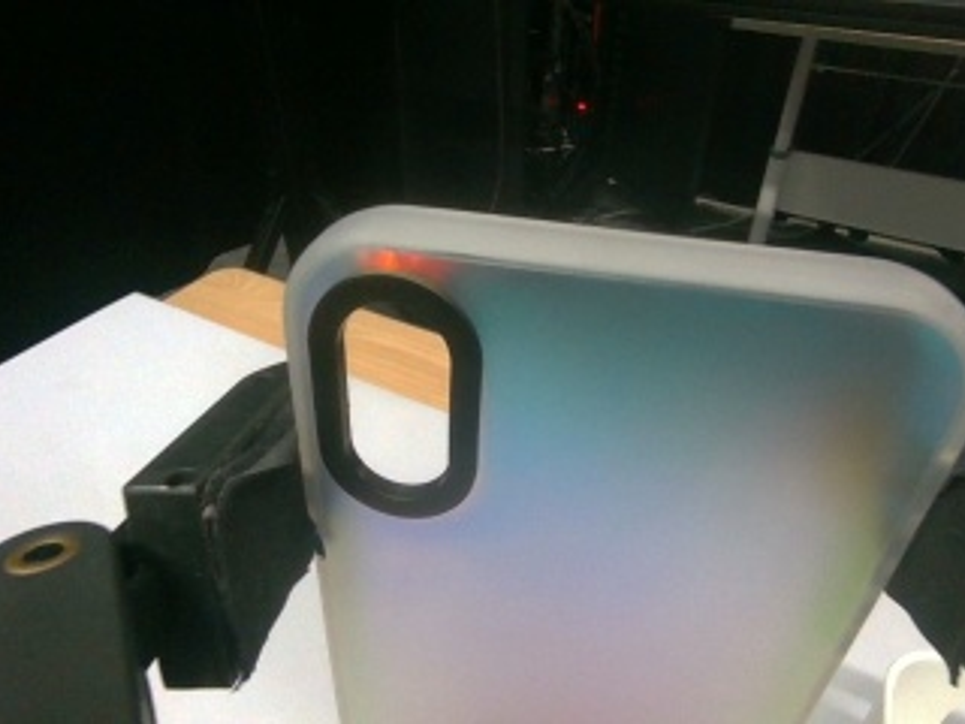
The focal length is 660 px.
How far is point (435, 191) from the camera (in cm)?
157.7
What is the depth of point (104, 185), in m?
1.168
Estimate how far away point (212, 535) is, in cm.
6.5
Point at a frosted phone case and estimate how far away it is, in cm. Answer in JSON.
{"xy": [643, 499], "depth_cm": 7.3}
